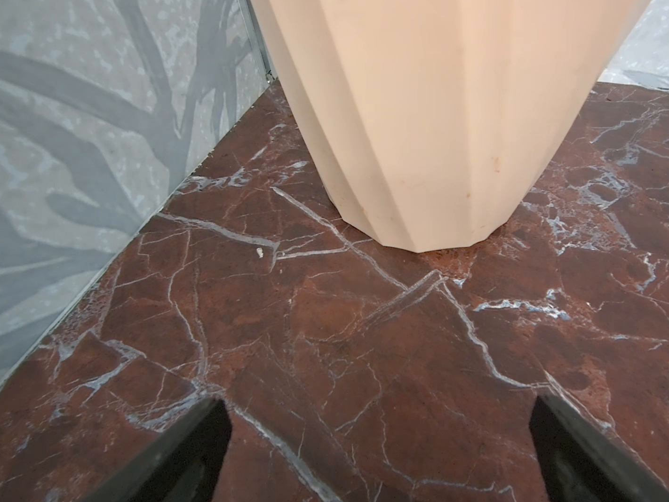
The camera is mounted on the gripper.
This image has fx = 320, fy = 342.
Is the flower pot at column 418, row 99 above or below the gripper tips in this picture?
above
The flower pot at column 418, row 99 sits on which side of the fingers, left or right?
right
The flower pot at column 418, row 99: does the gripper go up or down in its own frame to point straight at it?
up
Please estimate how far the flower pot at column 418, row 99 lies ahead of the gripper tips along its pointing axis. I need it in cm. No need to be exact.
6 centimetres
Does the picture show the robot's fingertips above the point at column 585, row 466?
yes
